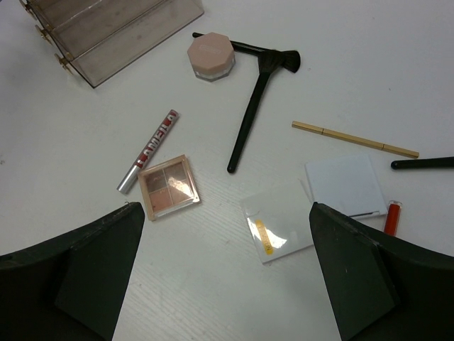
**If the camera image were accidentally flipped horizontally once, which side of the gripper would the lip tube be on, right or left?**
Right

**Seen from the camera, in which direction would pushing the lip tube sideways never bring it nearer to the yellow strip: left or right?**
Left

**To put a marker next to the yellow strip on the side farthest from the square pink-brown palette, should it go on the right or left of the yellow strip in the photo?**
Right

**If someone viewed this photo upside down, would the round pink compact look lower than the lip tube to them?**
Yes

